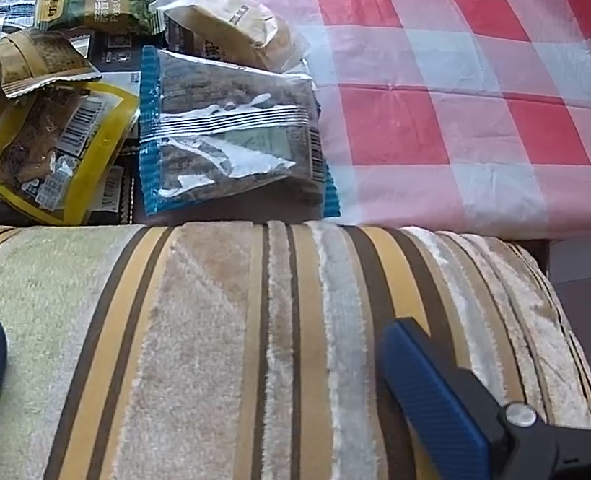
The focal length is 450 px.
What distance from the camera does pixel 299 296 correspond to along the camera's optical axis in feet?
0.418

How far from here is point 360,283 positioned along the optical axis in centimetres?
13.6

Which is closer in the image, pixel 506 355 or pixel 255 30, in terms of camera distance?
pixel 506 355

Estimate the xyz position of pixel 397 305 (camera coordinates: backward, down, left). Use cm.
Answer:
(-13.2, 2.0, -3.1)

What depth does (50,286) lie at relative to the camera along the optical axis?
121mm

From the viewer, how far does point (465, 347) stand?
123 millimetres

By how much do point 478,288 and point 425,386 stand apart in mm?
64

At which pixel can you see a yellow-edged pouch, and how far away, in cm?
(50, 153), 17.9 cm

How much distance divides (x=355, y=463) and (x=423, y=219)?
14.1 cm

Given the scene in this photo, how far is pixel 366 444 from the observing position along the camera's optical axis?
9.6cm

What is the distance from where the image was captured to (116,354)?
0.348 feet

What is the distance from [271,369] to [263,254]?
4.4 cm

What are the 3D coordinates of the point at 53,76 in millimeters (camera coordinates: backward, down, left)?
(-175, -77, 112)

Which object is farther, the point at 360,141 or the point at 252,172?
the point at 360,141

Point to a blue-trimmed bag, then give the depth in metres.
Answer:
[231,131], 0.186 metres

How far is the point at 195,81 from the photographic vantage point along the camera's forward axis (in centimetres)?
18.7

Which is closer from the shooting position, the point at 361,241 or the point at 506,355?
the point at 506,355

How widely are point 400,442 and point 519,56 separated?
28.4cm

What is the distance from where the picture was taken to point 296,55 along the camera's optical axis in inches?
9.35
